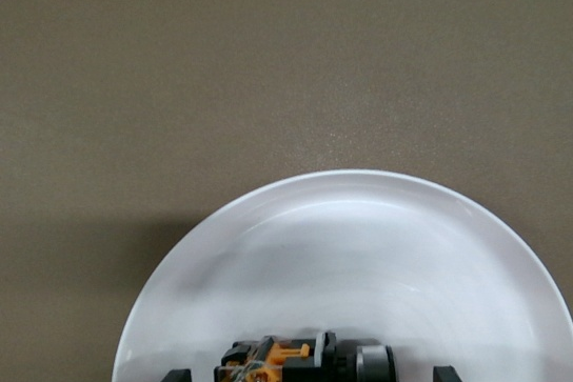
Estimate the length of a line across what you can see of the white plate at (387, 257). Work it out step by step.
Actual span ≈ 17.2 cm
Edges: (126, 324), (572, 324)
Apparent span = 572 − 126 = 446 px
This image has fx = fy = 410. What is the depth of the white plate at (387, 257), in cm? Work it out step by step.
Depth = focal length × actual span / apparent span = 410 × 17.2 / 446 = 15.8 cm
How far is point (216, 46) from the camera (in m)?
0.16
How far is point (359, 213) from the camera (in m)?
0.17
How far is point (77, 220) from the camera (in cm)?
16.4
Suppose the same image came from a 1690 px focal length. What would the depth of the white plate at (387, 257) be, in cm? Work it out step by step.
Depth = focal length × actual span / apparent span = 1690 × 17.2 / 446 = 65.2 cm
